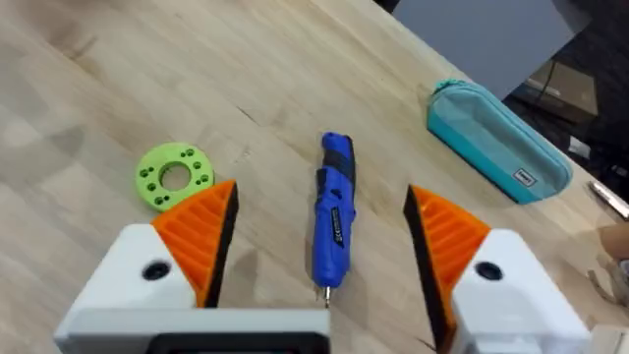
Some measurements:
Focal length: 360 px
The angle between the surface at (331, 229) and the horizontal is 22 deg.
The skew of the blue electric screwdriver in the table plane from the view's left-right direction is 87 deg.
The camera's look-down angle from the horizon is 69 deg.
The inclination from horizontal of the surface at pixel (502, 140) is 75 deg.
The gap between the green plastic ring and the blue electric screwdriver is 12.1 cm.
